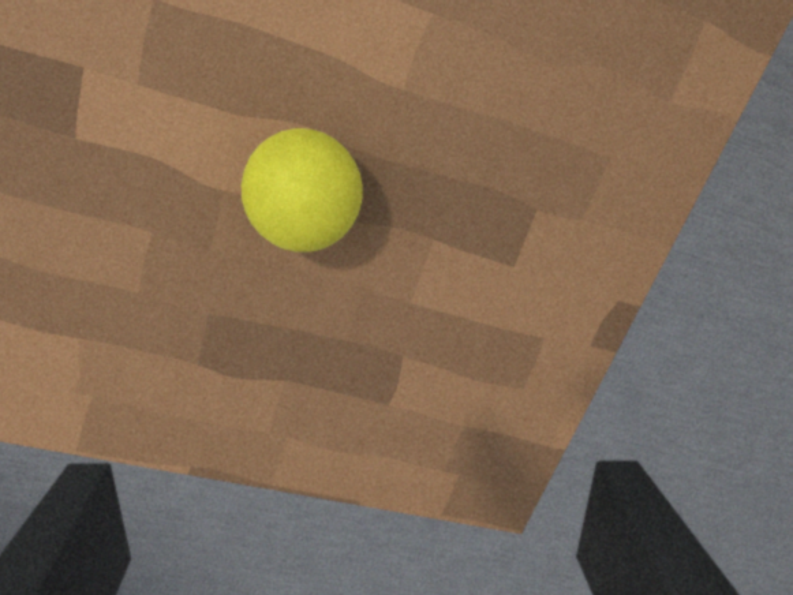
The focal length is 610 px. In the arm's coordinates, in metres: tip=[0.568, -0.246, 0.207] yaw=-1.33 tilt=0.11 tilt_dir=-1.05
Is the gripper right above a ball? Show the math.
Ball: at (302, 190)
Going straight down, the gripper lands at: (304, 206)
Error right in the image ≈ -0.001 m
Error up in the image ≈ 0.008 m
Image right, in the arm's axes = (cos(yaw), sin(yaw)) = (cos(-1.33), sin(-1.33)) = (0.238, -0.971)
Image up, in the arm's axes = (-sin(yaw), cos(yaw)) = (0.971, 0.238)
Move = error right * image right + error up * image up = -0.001 * (0.238, -0.971) + 0.008 * (0.971, 0.238) = (0.008, 0.003) m
Goal = tip + move = (0.568, -0.246) + (0.008, 0.003) = (0.576, -0.243) m
Length of the move = sqrt(0.008^2 + 0.003^2) = 0.009 m
Lined up (within 0.02 m)? 0.009 < 0.02, so yes
